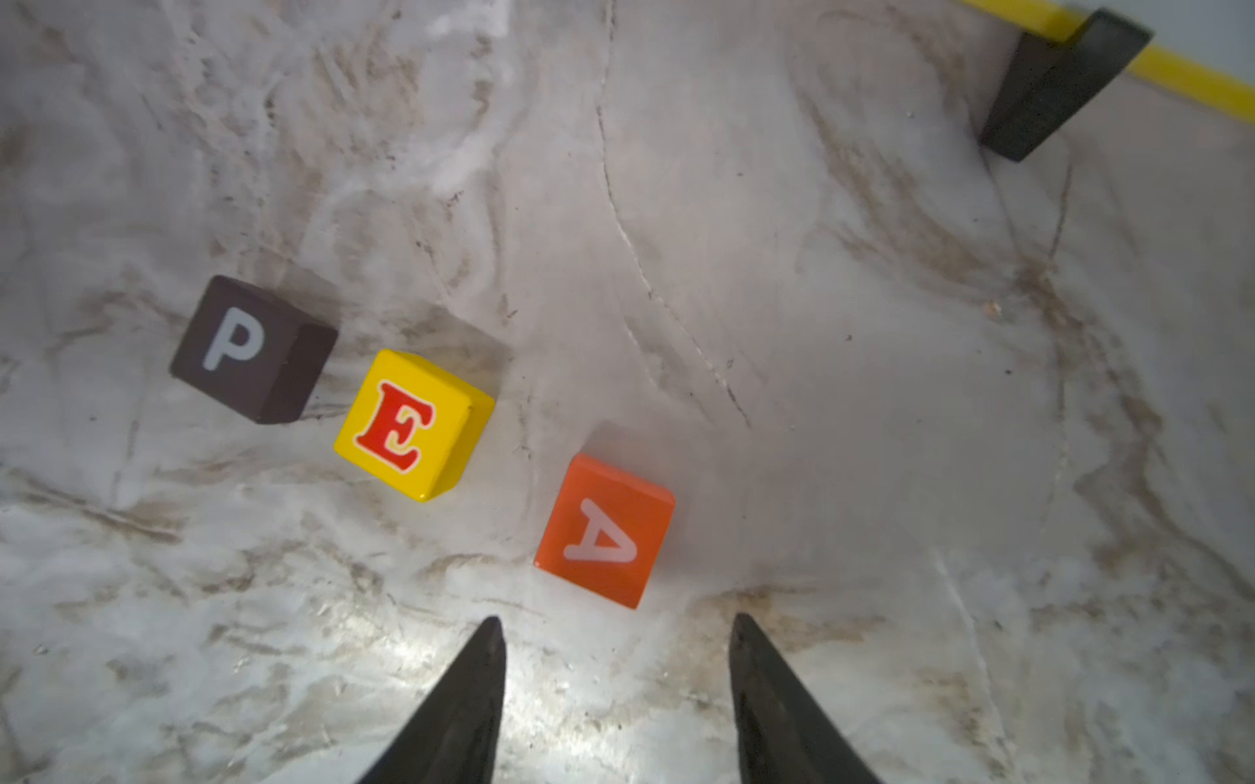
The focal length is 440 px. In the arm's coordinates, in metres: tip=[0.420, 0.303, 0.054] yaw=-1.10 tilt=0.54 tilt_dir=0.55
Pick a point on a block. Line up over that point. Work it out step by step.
Block: pixel (604, 529)
Spot straight below the gripper: (624, 602)
Gap right in the image ≈ -0.006 m
Gap up in the image ≈ 0.017 m
Image right, in the arm's axes = (cos(yaw), sin(yaw)) = (cos(-1.10), sin(-1.10)) = (0.454, -0.891)
Image up, in the arm's axes = (-sin(yaw), cos(yaw)) = (0.891, 0.454)
Move = gap right · image right + gap up · image up = -0.006 · (0.454, -0.891) + 0.017 · (0.891, 0.454) = (0.012, 0.013) m
Goal = tip + move = (0.420, 0.303) + (0.012, 0.013) = (0.432, 0.316) m
Length of the move = √(0.012² + 0.013²) = 0.018 m
Lined up before the move (within 0.02 m)? 0.018 < 0.02, so yes
